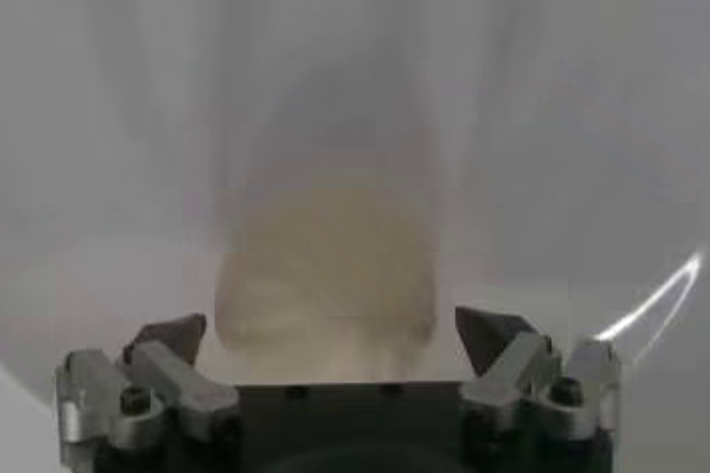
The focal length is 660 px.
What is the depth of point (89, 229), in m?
0.237
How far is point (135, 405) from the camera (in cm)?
14.9
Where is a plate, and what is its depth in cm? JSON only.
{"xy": [73, 107], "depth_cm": 23.3}
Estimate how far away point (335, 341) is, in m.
0.249
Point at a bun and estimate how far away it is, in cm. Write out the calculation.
Position in the image: (329, 281)
Edges: (217, 285), (434, 285)
Size in pixels = 434 - 217 = 217 px
Physical size: about 8.2 cm
Depth = focal length * physical size / size in pixels = 660 * 8.2 / 217 = 24.9 cm
